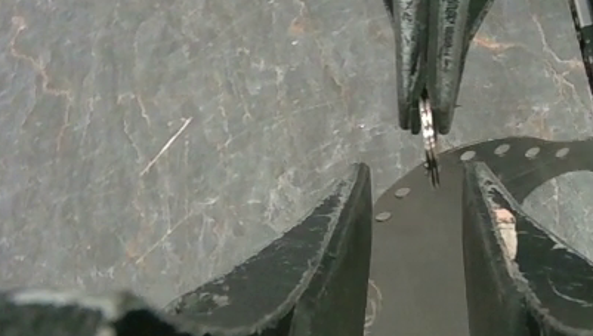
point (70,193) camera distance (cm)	66.0
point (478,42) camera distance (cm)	53.9
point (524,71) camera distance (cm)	50.4
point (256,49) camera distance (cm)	65.2
